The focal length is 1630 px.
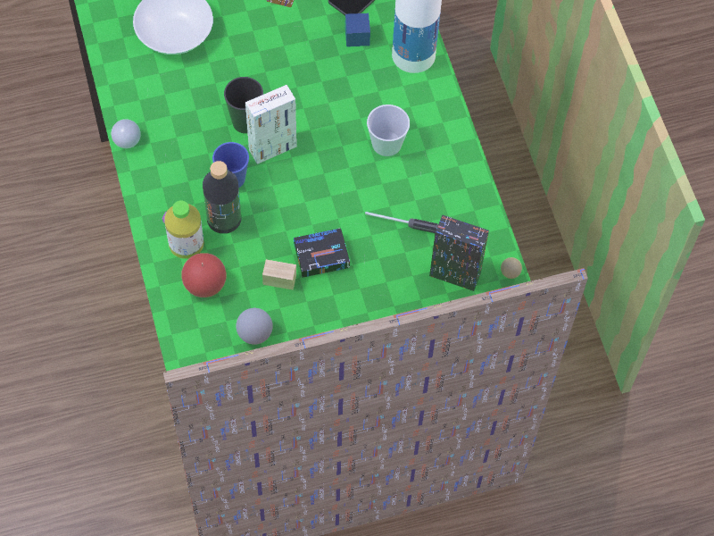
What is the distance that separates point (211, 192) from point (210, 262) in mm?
128

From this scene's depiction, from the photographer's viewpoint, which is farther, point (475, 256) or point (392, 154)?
point (392, 154)

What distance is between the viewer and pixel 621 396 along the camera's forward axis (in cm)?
372.6

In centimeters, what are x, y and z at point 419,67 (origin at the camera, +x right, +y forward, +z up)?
(12.4, 325.5, 40.0)

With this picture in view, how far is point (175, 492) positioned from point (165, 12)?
1054 mm

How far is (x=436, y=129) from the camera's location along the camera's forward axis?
3.212m

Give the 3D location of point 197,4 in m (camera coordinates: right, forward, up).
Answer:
(-0.323, 3.298, 0.534)

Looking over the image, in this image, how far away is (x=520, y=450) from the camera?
3430mm

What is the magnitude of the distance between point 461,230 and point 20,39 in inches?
66.46

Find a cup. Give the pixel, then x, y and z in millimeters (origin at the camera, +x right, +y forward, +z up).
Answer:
(237, 98), at (-233, 3179, 330)

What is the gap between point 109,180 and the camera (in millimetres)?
3957

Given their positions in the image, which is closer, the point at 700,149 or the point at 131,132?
the point at 131,132

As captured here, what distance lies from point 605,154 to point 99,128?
1263mm

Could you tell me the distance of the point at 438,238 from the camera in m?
2.925

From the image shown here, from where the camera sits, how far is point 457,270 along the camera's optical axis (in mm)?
3003

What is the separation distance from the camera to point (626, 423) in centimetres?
369.6

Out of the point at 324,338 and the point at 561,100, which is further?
the point at 561,100

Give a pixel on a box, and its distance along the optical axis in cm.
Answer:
(271,124), 306.8 cm

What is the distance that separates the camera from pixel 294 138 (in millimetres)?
3155
